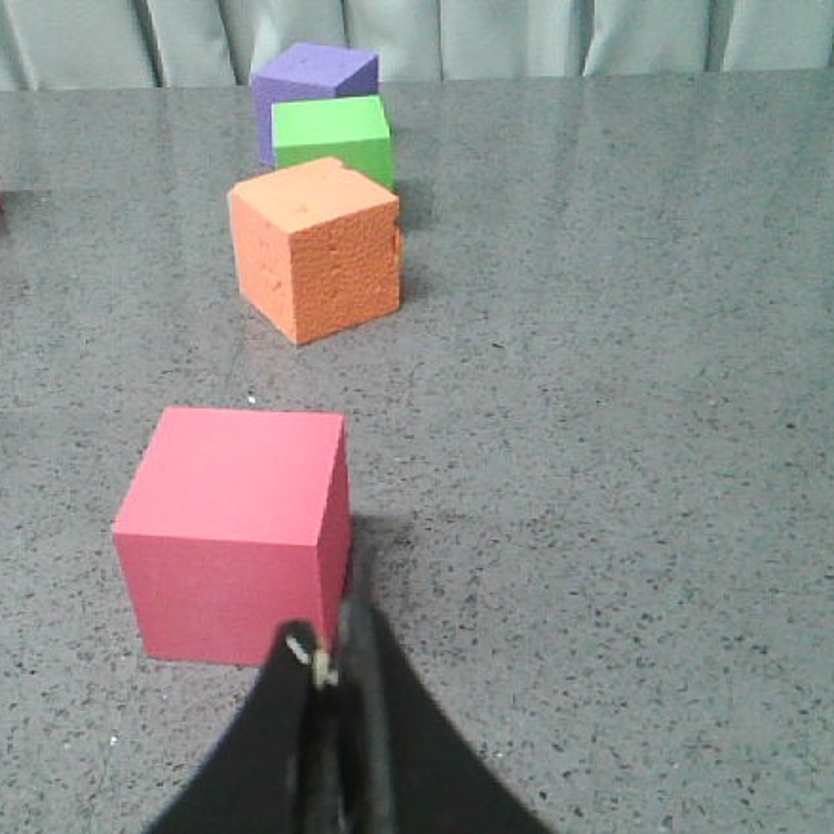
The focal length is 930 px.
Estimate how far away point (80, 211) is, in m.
0.576
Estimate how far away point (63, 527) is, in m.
0.364
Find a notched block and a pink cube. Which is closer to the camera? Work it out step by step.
Notched block: pixel (312, 227), depth ≈ 41.5 cm
Pink cube: pixel (232, 530), depth ≈ 27.2 cm
Compare the depths: 27.2 < 41.5
Closer: pink cube
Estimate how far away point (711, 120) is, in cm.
62.4
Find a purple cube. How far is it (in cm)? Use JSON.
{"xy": [312, 71], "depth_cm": 57.4}
